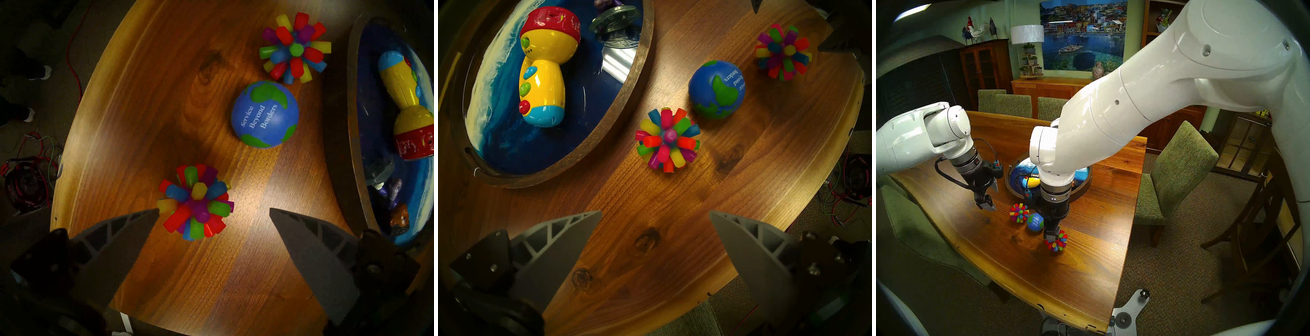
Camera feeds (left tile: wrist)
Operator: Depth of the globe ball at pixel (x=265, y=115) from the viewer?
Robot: roughly 13.2cm
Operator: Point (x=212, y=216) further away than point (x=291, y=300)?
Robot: no
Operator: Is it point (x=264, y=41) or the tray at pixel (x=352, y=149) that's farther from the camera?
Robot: point (x=264, y=41)
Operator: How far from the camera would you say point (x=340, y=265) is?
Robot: roughly 5.1cm
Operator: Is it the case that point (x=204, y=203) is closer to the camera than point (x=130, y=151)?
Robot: yes
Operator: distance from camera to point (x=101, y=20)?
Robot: roughly 86.6cm
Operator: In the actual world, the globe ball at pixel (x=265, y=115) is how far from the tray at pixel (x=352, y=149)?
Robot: roughly 10.5cm
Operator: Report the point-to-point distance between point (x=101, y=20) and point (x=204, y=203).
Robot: roughly 149.3cm
